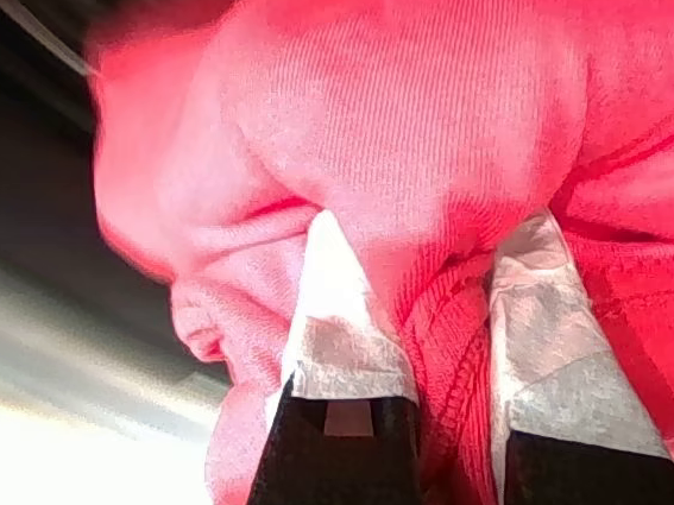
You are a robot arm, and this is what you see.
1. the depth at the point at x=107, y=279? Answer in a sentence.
In this image, the depth of the point at x=107, y=279 is roughly 340 millimetres.
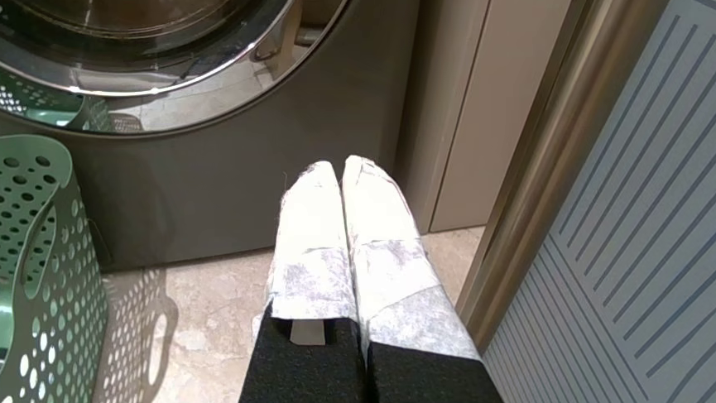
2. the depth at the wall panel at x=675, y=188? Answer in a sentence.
In this image, the depth of the wall panel at x=675, y=188 is roughly 300 millimetres.
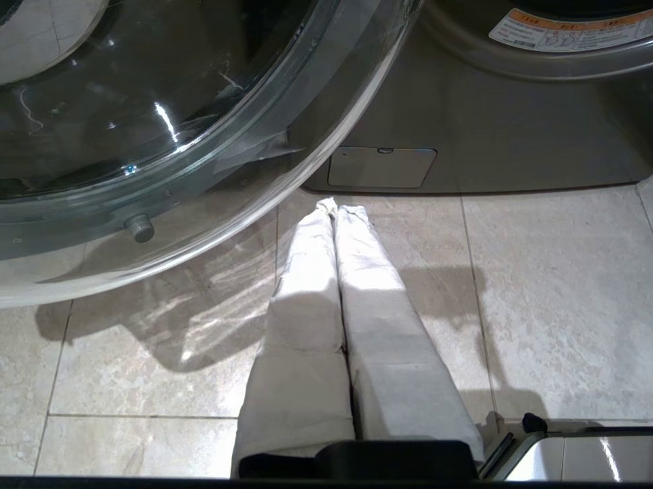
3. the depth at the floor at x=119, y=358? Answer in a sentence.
In this image, the depth of the floor at x=119, y=358 is roughly 664 millimetres.
